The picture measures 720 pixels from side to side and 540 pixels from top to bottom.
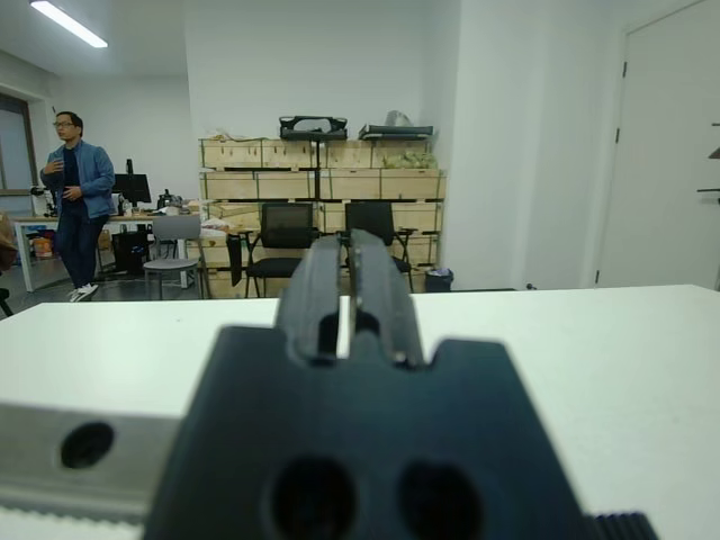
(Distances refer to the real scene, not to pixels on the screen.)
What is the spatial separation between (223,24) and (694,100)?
3535 millimetres

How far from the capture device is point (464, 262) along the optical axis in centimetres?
285.8

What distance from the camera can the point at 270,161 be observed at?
299.6 centimetres

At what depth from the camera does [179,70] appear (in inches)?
177.97

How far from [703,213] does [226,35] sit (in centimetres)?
377.2

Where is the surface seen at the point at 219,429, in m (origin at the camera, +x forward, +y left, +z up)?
(0.049, 0.018, -0.023)

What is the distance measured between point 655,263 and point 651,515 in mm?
2637

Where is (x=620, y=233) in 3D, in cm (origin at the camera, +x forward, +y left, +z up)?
(238.3, -200.9, 28.1)

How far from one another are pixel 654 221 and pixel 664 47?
1.07 m

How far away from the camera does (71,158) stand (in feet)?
8.82

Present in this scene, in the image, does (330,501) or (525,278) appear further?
(525,278)

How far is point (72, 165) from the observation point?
2690 mm

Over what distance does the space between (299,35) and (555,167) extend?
247.5 cm

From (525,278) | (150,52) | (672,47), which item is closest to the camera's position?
(672,47)

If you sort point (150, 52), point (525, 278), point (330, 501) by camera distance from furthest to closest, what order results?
point (150, 52)
point (525, 278)
point (330, 501)

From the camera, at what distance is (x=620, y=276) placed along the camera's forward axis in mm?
2408

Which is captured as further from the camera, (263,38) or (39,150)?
(39,150)

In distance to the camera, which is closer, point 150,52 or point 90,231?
point 90,231

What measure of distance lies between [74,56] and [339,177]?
423.6 centimetres

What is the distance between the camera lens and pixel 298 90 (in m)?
3.09

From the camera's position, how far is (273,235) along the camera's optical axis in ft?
9.07

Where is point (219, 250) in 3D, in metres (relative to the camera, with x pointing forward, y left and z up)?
(3.035, 1.131, 0.200)

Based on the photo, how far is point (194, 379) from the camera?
0.38 metres
